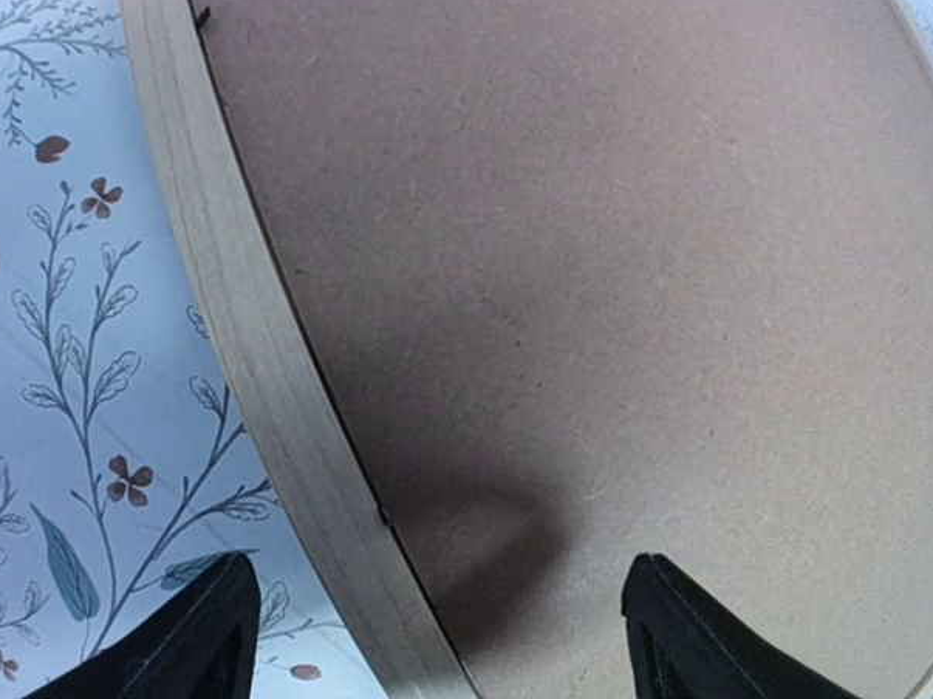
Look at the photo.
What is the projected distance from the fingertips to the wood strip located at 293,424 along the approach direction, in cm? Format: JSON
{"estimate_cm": 1.9}
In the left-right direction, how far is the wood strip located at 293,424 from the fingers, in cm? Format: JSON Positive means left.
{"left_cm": 2.9}
